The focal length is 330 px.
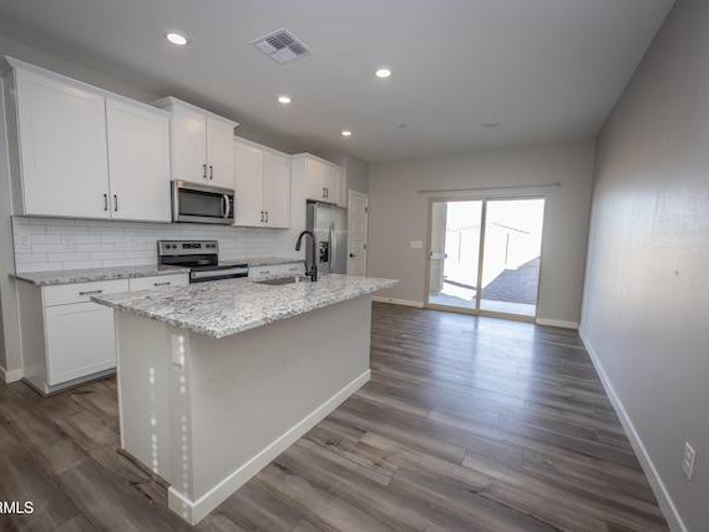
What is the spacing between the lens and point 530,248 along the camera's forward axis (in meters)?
5.29

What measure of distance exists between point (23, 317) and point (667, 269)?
14.4 feet

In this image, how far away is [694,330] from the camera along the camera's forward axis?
4.90 feet

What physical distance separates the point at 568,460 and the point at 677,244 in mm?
1319

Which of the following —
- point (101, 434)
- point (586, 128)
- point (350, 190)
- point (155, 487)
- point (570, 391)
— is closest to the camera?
point (155, 487)

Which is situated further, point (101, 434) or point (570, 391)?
point (570, 391)

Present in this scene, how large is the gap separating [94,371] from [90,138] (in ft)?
6.22

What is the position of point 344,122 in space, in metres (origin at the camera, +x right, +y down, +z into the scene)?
(-0.14, -1.81, 4.15)

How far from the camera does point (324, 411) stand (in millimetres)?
2279

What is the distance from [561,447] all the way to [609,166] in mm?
2988

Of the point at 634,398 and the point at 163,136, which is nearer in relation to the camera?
the point at 634,398

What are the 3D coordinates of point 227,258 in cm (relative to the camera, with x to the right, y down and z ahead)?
(-167, -10, 424)

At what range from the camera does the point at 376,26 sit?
2.26 m

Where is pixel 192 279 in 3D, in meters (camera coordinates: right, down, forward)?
(-1.61, 0.13, 3.19)

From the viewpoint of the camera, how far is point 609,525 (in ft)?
4.98

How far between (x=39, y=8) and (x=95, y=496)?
2935 mm

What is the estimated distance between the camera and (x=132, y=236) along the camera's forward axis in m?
3.21

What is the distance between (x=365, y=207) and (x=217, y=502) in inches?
212

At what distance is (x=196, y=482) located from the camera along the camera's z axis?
1.41 m

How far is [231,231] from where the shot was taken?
4256 mm

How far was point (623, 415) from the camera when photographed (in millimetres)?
2351

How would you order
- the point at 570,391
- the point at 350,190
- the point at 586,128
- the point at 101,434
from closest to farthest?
1. the point at 101,434
2. the point at 570,391
3. the point at 586,128
4. the point at 350,190

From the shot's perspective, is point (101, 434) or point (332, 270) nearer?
point (101, 434)
